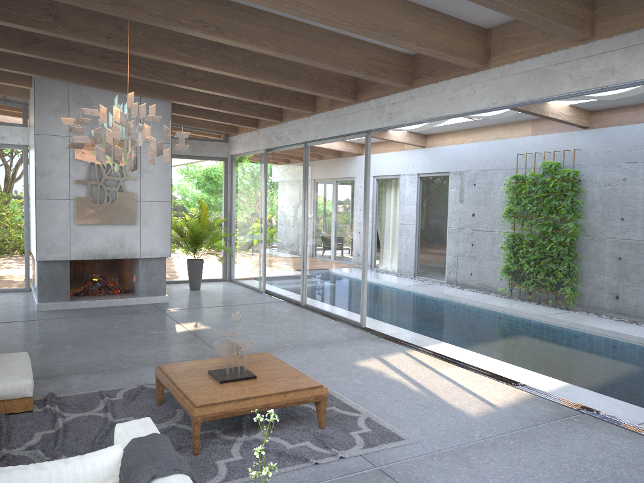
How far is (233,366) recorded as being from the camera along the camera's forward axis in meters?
4.50

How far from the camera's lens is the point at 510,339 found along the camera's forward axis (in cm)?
765

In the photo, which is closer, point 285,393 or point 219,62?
point 285,393

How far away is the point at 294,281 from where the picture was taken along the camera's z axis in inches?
383

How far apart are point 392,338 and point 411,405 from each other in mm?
2423

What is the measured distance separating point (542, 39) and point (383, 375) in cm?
352

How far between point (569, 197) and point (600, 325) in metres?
2.26

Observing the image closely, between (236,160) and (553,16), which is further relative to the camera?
(236,160)

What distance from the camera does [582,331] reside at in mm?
8261

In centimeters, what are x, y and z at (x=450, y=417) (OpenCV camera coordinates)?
(106, 145, 459)

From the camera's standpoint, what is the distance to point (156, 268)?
31.2 ft

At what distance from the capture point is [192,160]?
11718 millimetres

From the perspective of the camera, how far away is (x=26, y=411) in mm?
4470

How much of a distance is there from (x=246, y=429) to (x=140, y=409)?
0.99 meters

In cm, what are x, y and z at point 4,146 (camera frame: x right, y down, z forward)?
(-569, -169, 998)

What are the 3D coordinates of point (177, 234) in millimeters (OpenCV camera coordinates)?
(-3030, -151, 11659)

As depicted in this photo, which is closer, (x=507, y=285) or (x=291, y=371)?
(x=291, y=371)

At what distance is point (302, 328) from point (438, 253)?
19.2 ft

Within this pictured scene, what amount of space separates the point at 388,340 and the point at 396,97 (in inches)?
121

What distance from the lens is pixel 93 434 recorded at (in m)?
4.10

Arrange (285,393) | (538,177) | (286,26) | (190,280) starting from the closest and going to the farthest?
(285,393) < (286,26) < (538,177) < (190,280)

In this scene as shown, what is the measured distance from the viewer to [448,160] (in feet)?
40.2

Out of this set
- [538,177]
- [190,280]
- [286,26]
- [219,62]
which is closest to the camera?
[286,26]
